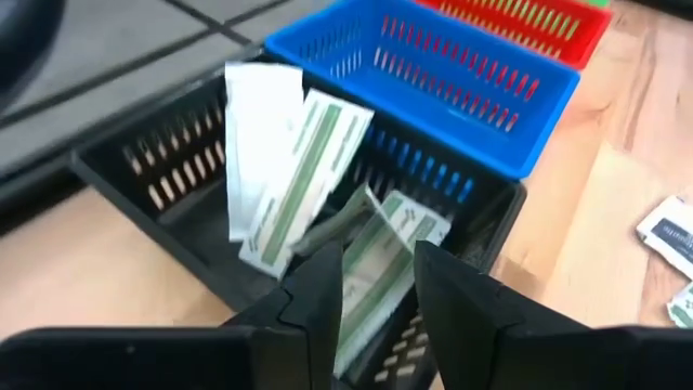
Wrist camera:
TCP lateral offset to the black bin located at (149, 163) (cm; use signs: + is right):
-10
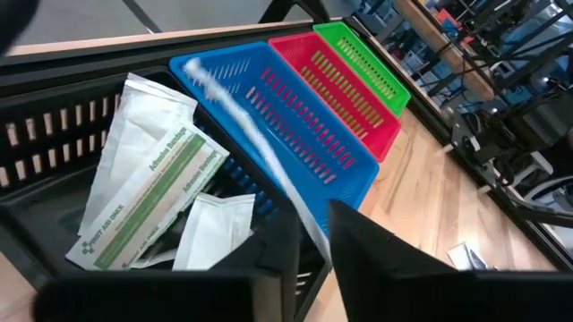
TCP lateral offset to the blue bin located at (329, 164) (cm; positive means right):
3
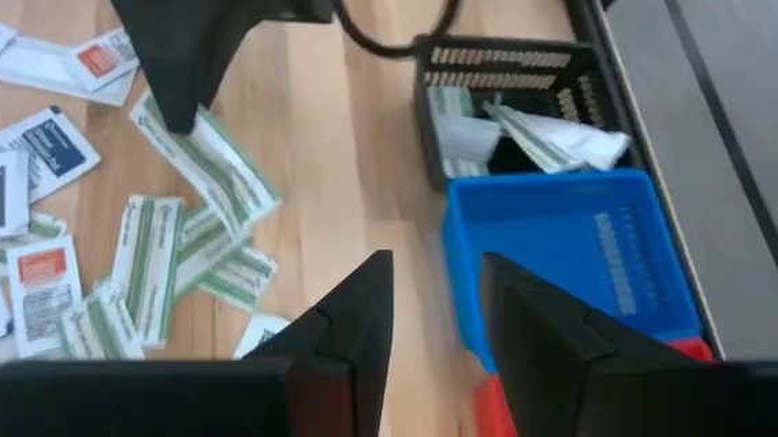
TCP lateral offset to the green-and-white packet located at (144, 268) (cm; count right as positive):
-16
